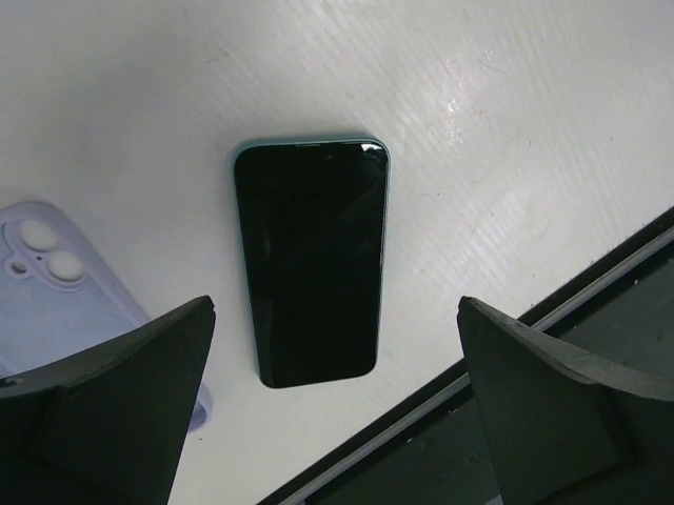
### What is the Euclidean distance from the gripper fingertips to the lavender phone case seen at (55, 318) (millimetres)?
142 millimeters

